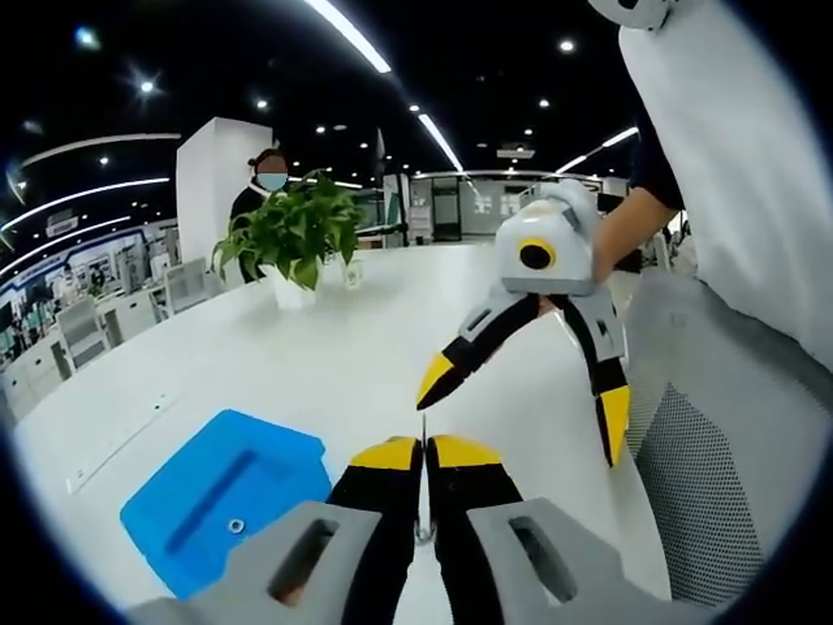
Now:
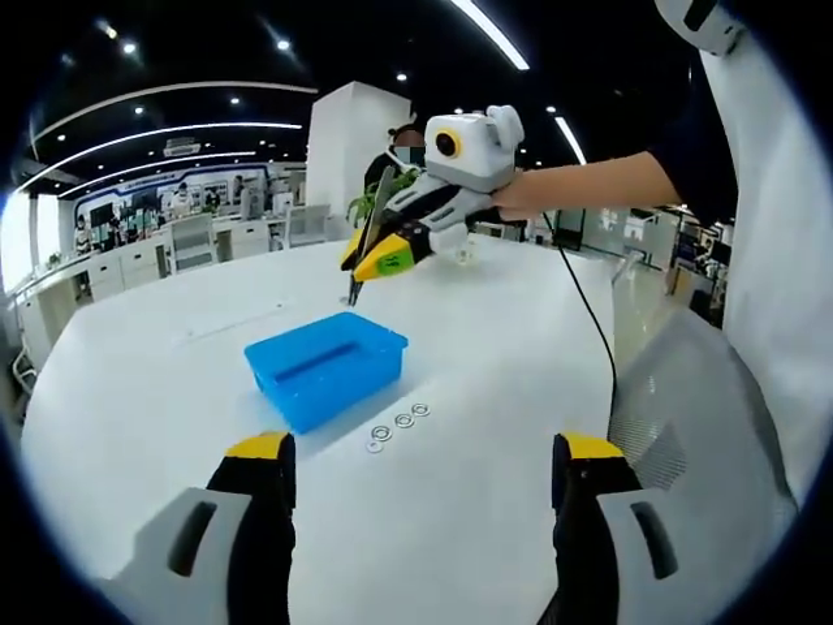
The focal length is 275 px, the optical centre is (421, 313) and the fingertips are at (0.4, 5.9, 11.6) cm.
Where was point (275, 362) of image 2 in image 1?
[162, 520]
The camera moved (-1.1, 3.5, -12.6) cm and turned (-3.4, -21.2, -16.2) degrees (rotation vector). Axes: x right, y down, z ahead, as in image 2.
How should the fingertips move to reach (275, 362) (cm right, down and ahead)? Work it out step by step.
Match in image 1: (162, 520)
Lens distortion: too large to triangulate
Depth ≈ 30.3 cm
Right of the camera ≈ -18.2 cm
Down from the camera ≈ 6.1 cm
From the fingertips = (right, down, depth) − fingertips = (-18.2, 6.1, 30.3) − (0.4, 5.9, 11.6) = (-18.6, 0.2, 18.7) cm
Would closing now pinch that exact spot? no
